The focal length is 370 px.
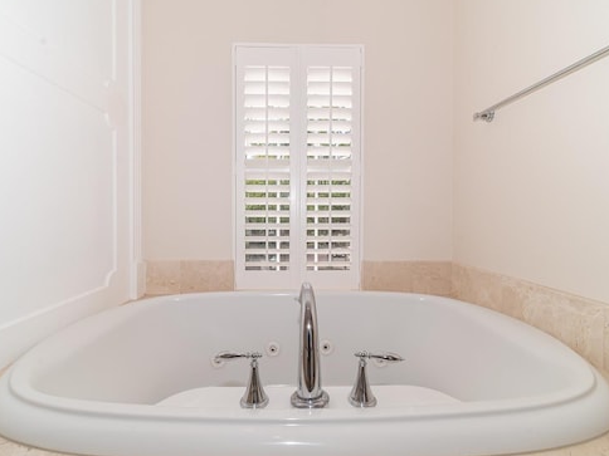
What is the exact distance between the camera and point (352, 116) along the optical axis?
5.70 feet

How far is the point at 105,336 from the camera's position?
1055 mm

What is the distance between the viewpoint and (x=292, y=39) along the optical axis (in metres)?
1.70

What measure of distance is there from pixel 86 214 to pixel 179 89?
0.76m

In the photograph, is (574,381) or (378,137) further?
(378,137)

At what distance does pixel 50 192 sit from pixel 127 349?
516mm

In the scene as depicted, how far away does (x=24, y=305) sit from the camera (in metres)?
0.95

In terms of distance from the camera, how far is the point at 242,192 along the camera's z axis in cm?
173

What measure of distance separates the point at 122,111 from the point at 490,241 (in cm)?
156

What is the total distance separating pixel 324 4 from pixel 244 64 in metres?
0.47

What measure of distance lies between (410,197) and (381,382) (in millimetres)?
837

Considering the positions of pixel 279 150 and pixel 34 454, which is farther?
pixel 279 150

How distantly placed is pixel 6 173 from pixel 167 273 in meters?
0.91

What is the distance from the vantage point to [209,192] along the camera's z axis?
172 centimetres

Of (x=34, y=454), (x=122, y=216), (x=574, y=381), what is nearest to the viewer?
(x=34, y=454)

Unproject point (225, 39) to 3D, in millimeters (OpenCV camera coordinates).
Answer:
(-366, -880, 1684)

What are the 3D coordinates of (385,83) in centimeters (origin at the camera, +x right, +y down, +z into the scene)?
(38, -69, 173)

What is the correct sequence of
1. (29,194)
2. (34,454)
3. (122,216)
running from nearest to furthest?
1. (34,454)
2. (29,194)
3. (122,216)

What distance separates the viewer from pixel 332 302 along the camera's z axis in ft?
4.80

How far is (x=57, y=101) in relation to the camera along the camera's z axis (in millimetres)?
1058

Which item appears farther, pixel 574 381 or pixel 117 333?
pixel 117 333

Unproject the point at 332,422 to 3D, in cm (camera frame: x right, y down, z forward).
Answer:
(4, 29, 56)

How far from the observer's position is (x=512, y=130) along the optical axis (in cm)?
127
